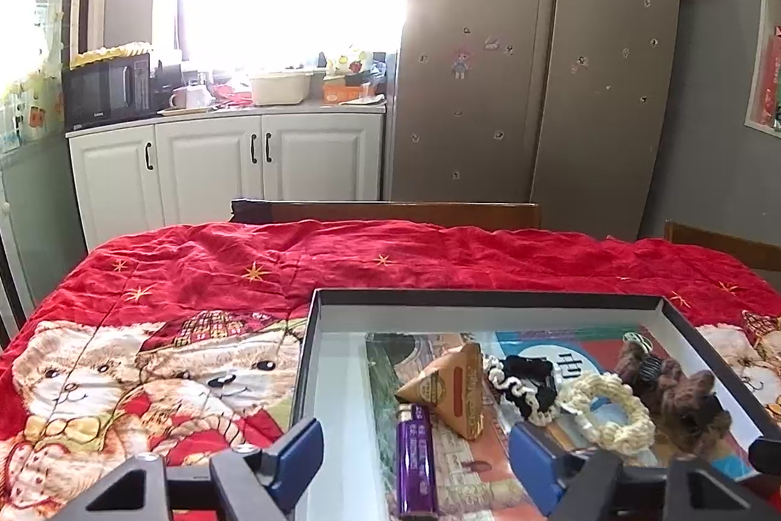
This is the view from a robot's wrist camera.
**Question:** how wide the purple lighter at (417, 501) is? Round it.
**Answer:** Measured across, the purple lighter at (417, 501) comes to 2 centimetres.

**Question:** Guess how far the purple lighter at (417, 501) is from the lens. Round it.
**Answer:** Seen from the camera, the purple lighter at (417, 501) lies at a depth of 22 centimetres.

